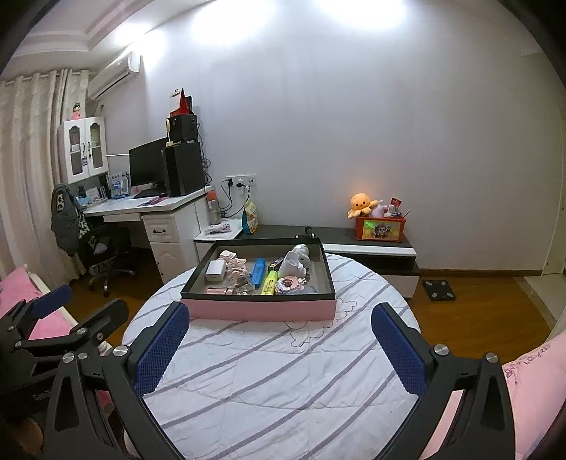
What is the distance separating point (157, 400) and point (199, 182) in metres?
1.536

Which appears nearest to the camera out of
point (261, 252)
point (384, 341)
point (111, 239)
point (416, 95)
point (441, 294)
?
point (384, 341)

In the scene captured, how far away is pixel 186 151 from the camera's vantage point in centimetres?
132.9

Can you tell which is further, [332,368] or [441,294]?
[441,294]

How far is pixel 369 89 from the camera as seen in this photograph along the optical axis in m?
1.109

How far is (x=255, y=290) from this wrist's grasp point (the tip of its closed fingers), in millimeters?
332

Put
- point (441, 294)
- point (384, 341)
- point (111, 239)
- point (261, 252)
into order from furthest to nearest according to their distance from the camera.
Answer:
point (111, 239) → point (441, 294) → point (261, 252) → point (384, 341)

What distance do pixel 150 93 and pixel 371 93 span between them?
6.177 ft

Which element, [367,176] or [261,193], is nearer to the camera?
[367,176]

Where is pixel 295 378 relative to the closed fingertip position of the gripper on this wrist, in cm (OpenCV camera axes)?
(2.2, 15.2, 13.2)

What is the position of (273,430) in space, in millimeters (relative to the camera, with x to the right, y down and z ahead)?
(-6, 223, 188)

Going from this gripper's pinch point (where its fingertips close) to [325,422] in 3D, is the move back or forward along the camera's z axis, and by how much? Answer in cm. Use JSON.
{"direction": "forward", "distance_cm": 6.3}

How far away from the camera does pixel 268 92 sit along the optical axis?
1265 mm

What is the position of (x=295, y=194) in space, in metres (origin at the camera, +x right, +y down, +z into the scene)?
(0.124, -0.347, 1.547)

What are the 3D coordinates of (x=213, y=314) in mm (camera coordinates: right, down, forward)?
(-120, 131, 372)

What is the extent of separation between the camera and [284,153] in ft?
4.714

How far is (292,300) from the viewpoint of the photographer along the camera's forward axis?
1.151 ft

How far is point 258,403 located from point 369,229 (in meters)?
1.280

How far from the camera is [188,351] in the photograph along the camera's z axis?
305mm

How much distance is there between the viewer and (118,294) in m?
1.517

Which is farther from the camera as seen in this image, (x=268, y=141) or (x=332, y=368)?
(x=268, y=141)

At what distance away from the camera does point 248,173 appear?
155.5 centimetres

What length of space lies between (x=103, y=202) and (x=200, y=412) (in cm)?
240.7

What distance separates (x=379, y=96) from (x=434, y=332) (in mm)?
1566

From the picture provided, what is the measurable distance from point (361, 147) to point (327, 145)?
234 mm

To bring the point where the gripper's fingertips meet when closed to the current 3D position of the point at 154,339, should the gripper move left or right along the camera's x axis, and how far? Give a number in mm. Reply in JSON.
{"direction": "left", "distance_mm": 52}

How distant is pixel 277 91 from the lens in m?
1.250
